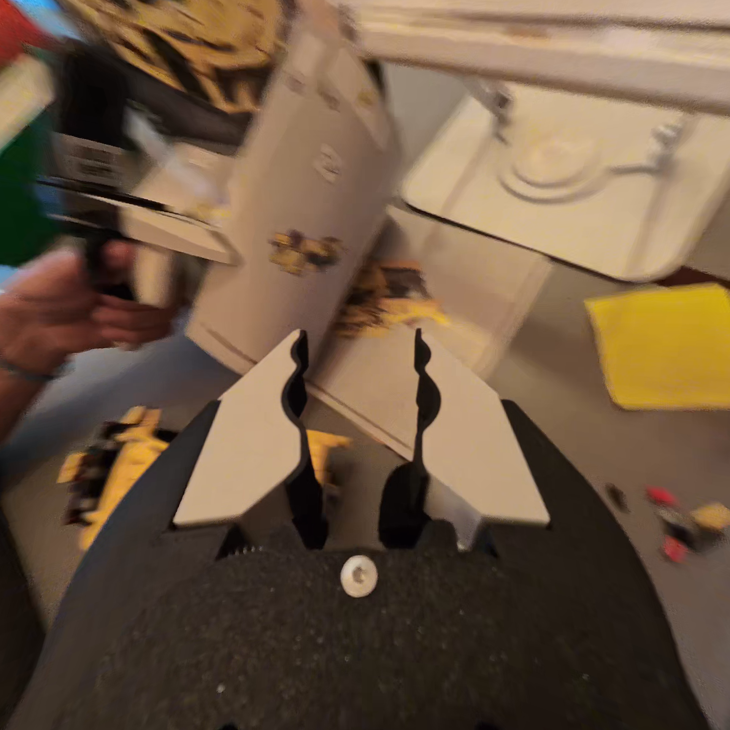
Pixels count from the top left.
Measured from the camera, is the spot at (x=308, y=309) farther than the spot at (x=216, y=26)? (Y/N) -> N
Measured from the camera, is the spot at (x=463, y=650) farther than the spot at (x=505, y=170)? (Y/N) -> N
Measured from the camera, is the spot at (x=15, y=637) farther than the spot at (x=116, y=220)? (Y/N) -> Y
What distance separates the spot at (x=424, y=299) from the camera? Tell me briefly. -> It's about 25.9 cm away.
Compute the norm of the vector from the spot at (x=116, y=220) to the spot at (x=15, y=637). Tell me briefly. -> Roughly 33.5 cm.
